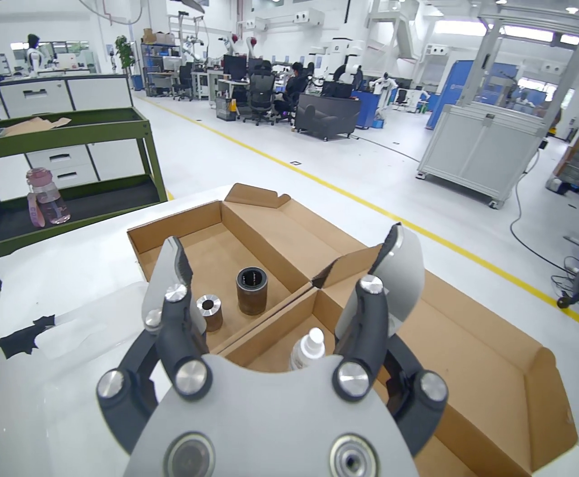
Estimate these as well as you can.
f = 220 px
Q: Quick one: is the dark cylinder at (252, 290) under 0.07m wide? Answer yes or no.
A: yes
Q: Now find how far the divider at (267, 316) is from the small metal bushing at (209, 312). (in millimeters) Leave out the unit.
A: 90
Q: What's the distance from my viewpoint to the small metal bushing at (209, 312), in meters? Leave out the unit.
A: 0.326
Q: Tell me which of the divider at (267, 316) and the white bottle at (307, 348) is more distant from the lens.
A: divider
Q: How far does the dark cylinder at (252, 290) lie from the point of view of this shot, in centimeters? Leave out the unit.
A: 33.7
